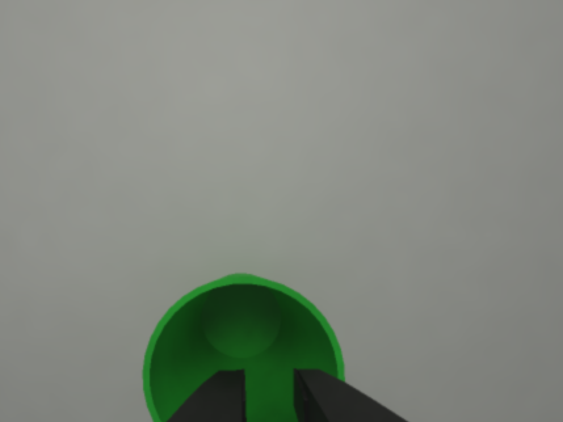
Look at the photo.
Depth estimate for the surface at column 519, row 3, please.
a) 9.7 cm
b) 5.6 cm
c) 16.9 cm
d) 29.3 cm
d
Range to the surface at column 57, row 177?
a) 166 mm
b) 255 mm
b
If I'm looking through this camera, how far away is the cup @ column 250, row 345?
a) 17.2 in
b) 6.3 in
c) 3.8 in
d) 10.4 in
d
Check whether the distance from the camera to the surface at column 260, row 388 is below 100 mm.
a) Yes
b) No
b
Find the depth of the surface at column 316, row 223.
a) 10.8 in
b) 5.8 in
a
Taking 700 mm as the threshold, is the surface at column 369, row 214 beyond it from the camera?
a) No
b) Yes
a
